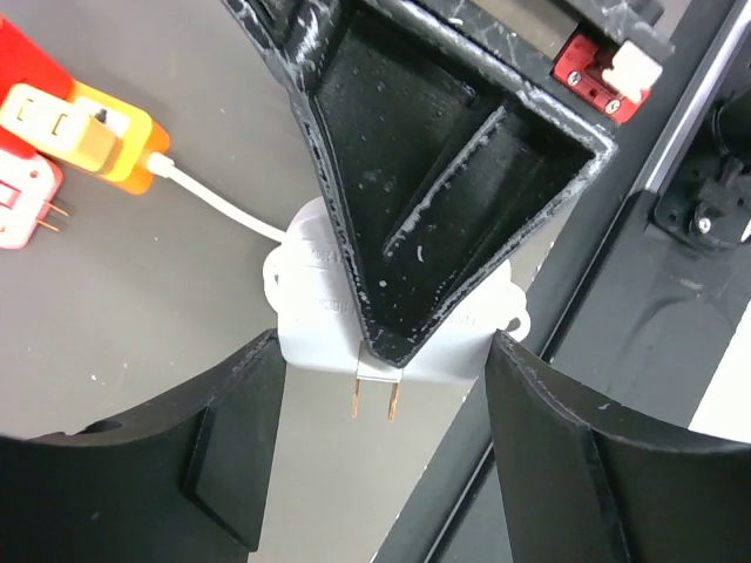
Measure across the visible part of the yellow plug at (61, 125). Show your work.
Real size: about 2.9 cm
Edges: (48, 153), (71, 104)
Apparent size = sqrt((71 - 48)^2 + (153 - 104)^2) = 54 px
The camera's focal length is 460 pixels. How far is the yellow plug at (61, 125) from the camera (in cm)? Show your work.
Depth = focal length * real size / apparent size = 460 * 2.9 / 54 = 24.7 cm
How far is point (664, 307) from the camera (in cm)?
34.1
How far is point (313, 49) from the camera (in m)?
0.081
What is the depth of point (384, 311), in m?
0.122
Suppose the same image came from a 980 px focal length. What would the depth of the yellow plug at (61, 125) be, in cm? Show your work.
Depth = focal length * real size / apparent size = 980 * 2.9 / 54 = 52.6 cm
